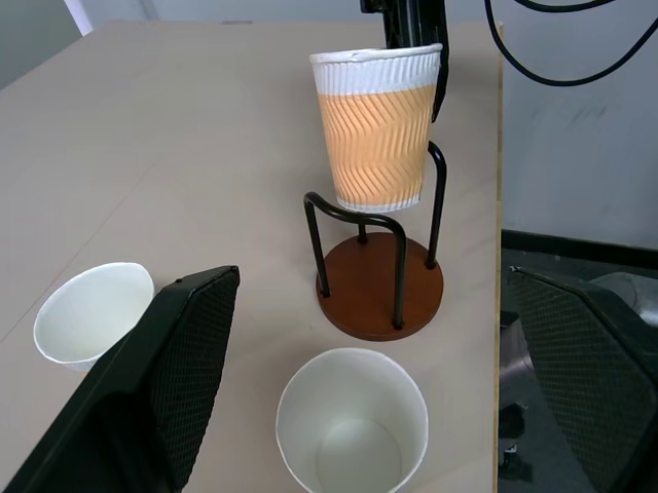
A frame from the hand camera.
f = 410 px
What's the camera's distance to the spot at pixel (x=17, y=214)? roughly 44.8 cm
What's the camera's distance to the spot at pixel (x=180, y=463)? roughly 7.0 cm
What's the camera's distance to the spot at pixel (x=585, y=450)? roughly 7.3 cm
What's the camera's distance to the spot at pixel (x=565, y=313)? roughly 7.9 cm
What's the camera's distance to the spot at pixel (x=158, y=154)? roughly 49.2 cm
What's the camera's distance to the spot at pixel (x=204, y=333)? roughly 7.9 cm
